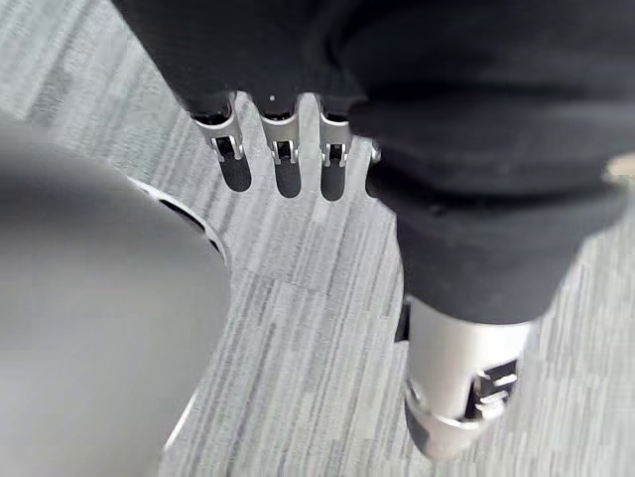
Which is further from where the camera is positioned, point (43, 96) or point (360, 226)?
point (360, 226)

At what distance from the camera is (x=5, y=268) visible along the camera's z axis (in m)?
0.074

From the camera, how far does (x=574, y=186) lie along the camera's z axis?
0.062m

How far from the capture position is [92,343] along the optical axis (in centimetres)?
8.7

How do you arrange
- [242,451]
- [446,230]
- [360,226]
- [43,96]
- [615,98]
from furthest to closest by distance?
1. [360,226]
2. [242,451]
3. [43,96]
4. [446,230]
5. [615,98]

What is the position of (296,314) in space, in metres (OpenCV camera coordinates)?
(-0.066, 0.147, 0.654)

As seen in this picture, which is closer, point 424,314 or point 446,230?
point 446,230

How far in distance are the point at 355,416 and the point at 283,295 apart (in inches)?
14.66

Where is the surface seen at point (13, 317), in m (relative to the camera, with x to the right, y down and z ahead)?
(-0.078, 0.018, 0.074)

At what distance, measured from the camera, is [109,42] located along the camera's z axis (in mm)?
476

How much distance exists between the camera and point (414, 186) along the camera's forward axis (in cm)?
7.2

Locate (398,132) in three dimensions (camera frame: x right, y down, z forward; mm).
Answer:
(15, -23, 62)

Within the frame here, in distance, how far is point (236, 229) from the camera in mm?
582

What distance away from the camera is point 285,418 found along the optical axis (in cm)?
64.4

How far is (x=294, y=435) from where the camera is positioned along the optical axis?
657mm

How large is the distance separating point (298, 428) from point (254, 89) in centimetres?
73.9

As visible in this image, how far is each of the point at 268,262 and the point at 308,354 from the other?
0.228m

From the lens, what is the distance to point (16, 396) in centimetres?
7.4

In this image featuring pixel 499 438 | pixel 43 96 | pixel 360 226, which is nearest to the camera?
pixel 43 96

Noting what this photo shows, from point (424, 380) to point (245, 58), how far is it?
131mm

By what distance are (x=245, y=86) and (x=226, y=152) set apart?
90 mm

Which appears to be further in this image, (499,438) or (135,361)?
(499,438)

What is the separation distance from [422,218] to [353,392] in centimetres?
76.0
